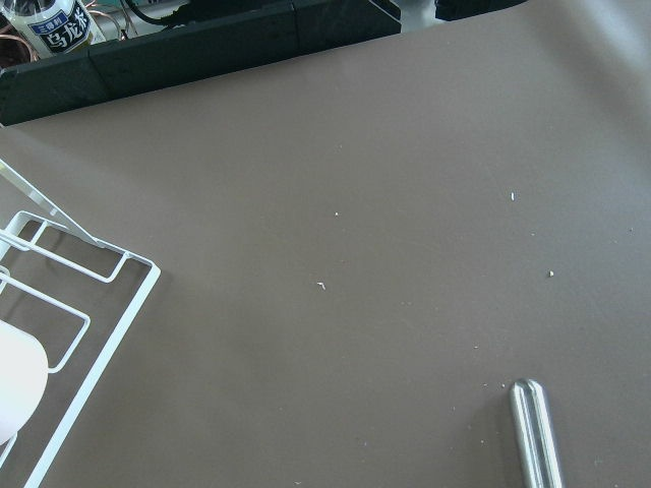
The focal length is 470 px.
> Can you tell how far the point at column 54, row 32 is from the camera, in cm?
40.3 centimeters.
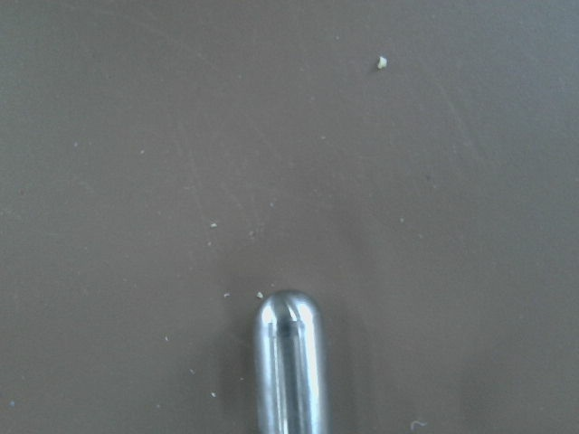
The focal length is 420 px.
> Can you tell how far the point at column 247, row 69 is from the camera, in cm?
15.6 centimeters.
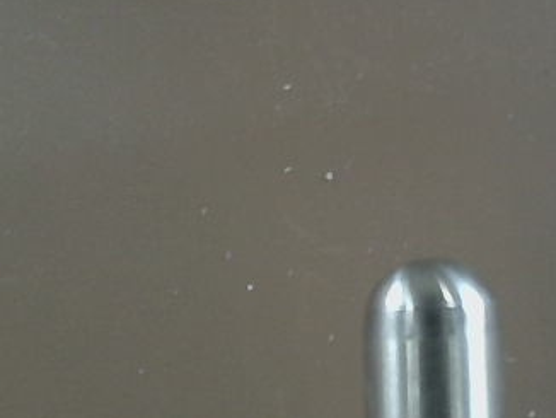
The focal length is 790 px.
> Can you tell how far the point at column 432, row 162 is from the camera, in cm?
23.5 centimeters.
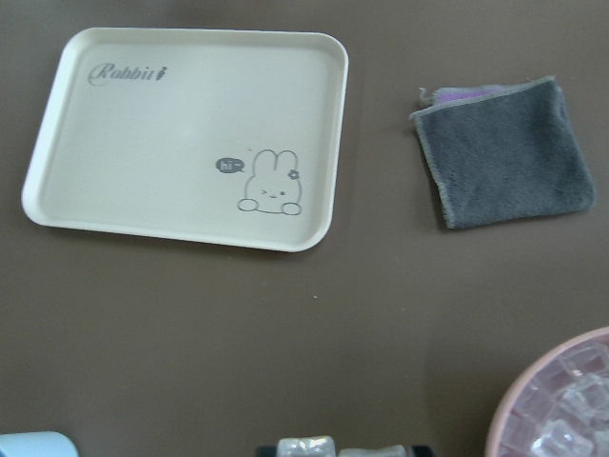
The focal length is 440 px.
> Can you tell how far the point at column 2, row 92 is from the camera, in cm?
48.5 centimeters.
